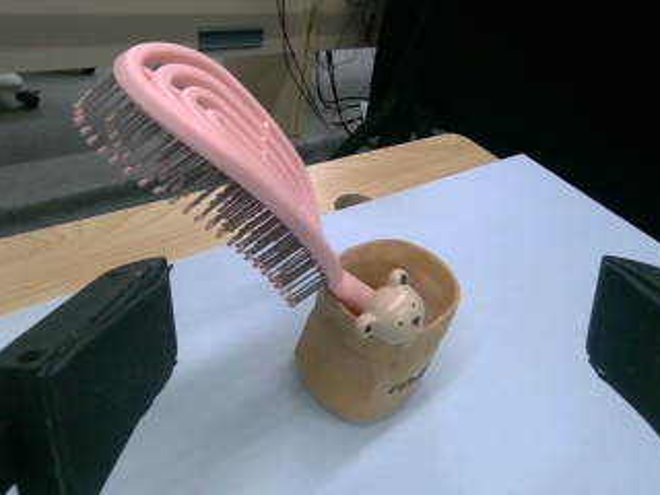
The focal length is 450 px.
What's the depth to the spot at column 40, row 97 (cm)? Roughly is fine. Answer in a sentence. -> The z-distance from the camera to the spot at column 40, row 97 is 164 cm.
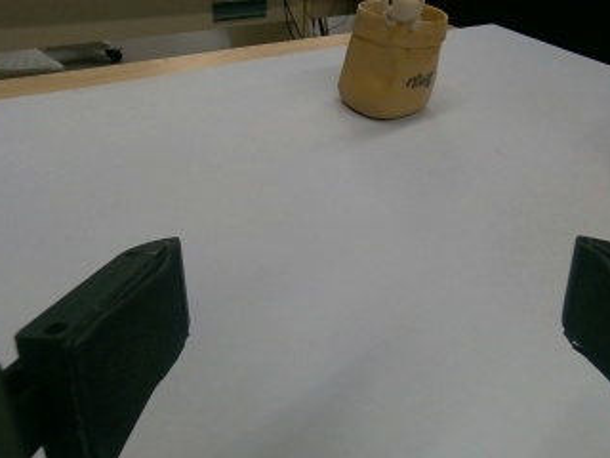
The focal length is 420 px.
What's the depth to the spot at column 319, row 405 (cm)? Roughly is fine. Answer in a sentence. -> The z-distance from the camera to the spot at column 319, row 405 is 16 cm.
